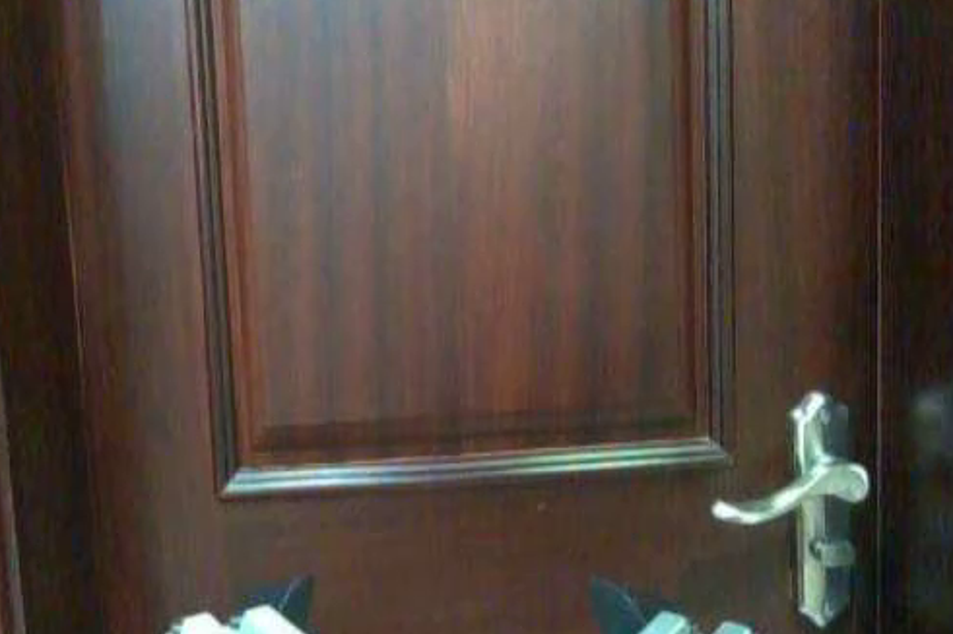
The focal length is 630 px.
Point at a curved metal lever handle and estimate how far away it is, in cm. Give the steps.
Position in the image: (843, 479)
Opposite edges: (713, 508), (867, 474)
Span in pixels = √((867 − 713)² + (508 − 474)²) = 158 px
Real span ≈ 11.3 cm
Distance = focal length × real span / span in pixels = 630 × 11.3 / 158 = 45.1 cm
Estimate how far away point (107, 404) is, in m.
0.549
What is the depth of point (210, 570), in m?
0.553
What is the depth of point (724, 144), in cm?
51.4
